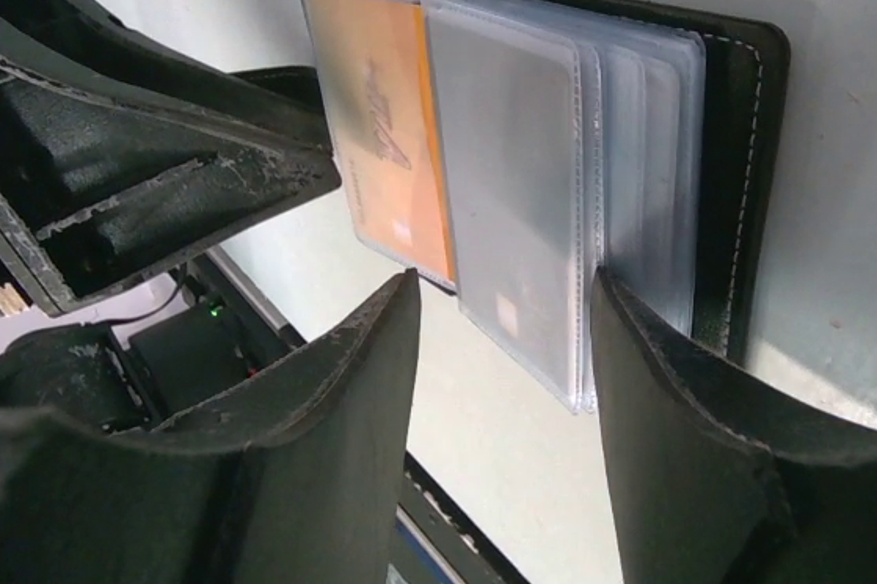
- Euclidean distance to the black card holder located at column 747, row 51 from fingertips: 3in.
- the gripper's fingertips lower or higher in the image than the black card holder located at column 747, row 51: Lower.
